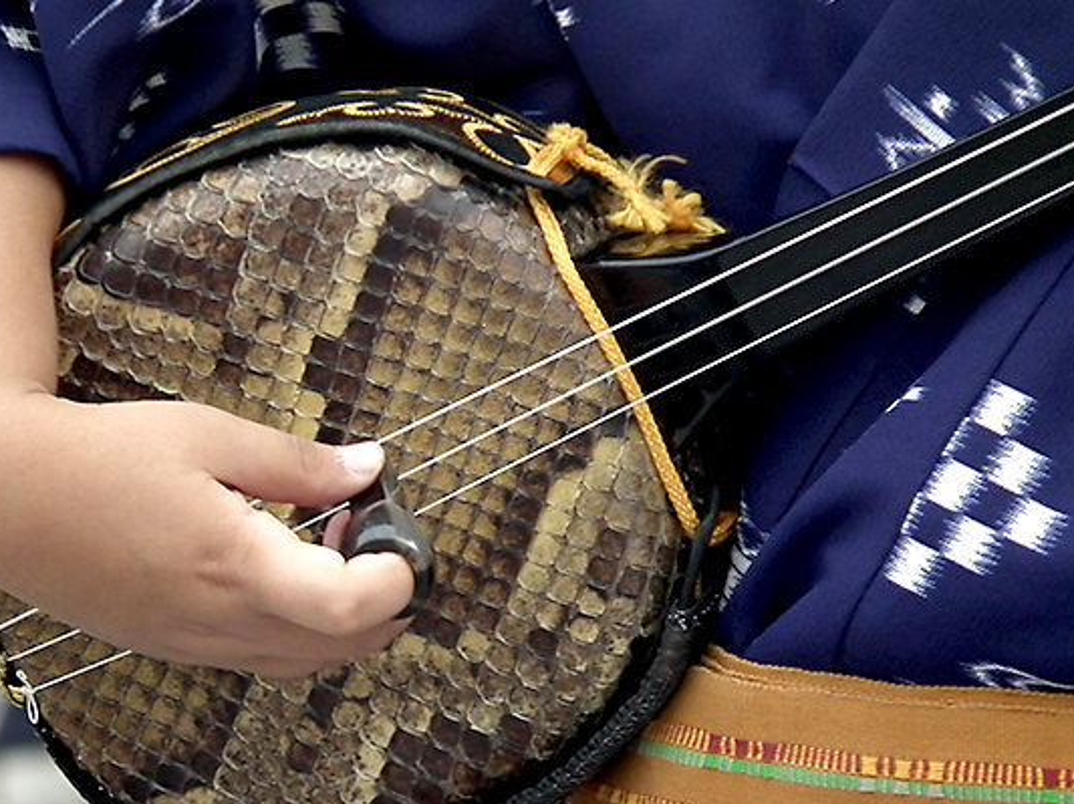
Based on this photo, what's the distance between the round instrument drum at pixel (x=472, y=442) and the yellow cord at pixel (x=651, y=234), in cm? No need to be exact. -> 7 centimetres
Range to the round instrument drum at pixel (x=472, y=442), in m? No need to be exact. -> 0.68 metres
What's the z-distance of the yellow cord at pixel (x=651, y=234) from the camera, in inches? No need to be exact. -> 27 inches
